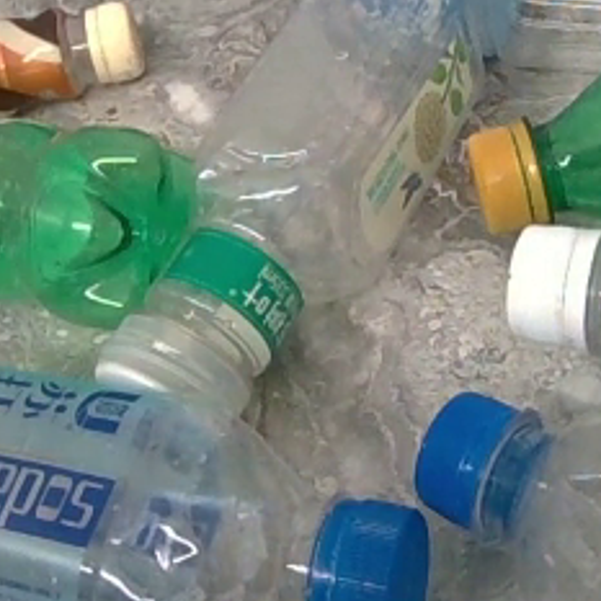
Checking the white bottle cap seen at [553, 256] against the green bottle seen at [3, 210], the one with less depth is the white bottle cap.
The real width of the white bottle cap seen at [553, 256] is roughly 2 cm.
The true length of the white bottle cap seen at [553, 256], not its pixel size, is 3 cm.
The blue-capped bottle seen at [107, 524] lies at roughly 22 cm from the camera.
